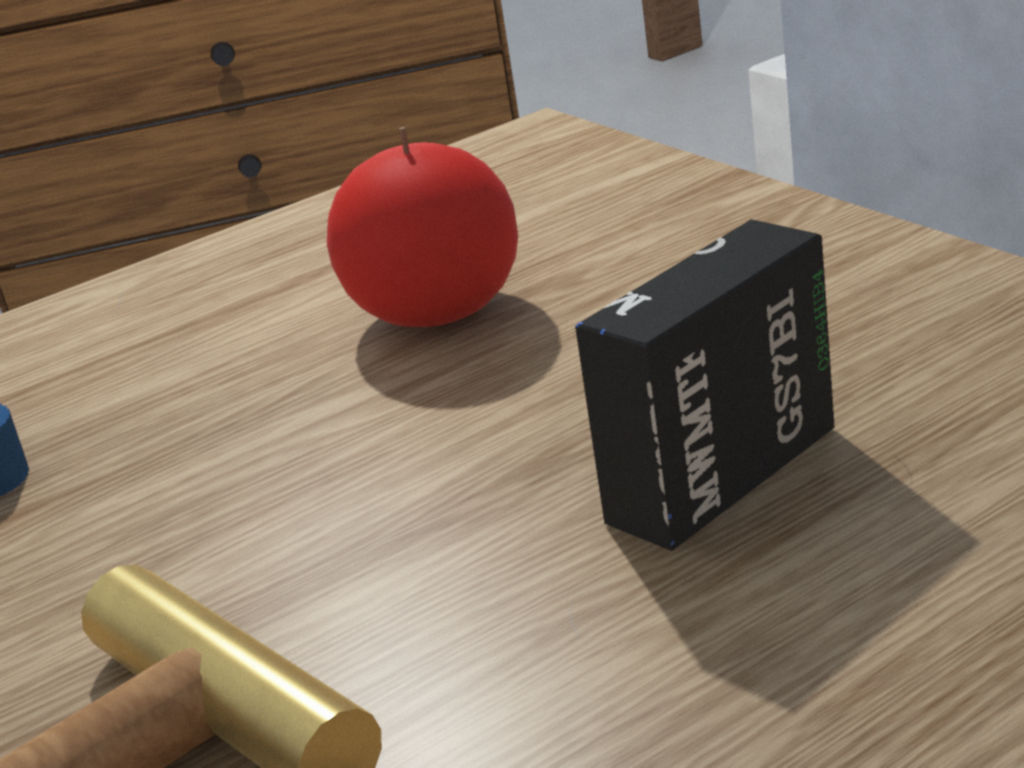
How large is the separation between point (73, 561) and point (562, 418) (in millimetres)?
174

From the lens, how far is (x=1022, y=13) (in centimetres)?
82.1

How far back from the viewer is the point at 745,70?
3.027m

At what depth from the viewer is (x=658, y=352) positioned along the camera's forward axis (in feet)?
1.528

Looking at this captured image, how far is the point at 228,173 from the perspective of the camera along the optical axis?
1.941 meters

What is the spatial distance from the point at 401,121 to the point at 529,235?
126.1 centimetres

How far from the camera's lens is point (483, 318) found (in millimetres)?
659

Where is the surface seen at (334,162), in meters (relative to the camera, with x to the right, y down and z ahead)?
(-0.214, -0.267, 1.961)

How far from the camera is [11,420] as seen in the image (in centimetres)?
59.3

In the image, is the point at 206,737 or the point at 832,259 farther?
the point at 832,259

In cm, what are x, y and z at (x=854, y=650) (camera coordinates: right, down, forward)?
(9.3, 7.2, 44.2)

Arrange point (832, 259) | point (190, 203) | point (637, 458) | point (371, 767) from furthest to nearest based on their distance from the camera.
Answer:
point (190, 203) → point (832, 259) → point (637, 458) → point (371, 767)

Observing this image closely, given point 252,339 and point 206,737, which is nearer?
point 206,737

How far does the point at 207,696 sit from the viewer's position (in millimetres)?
434

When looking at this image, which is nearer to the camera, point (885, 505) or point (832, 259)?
point (885, 505)

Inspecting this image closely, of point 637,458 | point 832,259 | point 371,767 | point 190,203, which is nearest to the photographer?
point 371,767

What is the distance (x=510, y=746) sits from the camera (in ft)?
1.406

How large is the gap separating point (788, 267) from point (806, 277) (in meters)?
0.011

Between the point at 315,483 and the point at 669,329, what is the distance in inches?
6.18

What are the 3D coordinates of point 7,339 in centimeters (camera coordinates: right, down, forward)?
(-22.1, -2.0, 71.3)

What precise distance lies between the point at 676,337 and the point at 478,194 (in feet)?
0.581

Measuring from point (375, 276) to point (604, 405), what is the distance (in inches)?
6.55

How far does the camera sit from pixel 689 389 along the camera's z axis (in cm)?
48.1
